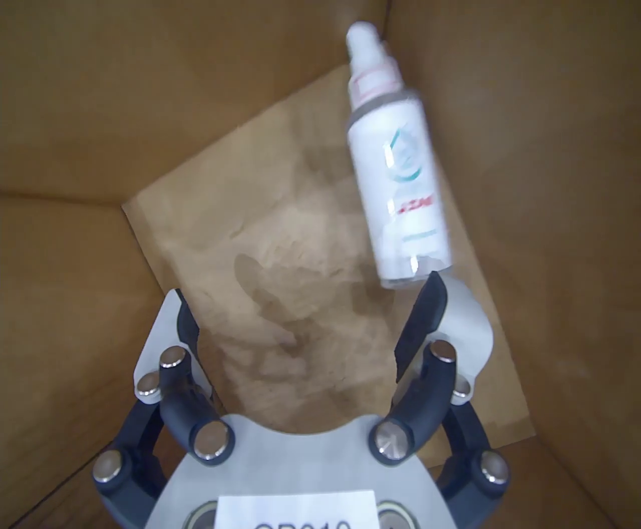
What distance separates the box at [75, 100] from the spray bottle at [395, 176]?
6.2 in
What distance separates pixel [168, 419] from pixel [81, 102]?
5.6 in
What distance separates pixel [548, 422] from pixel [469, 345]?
5.0 in
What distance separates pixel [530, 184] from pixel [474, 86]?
1.8 in
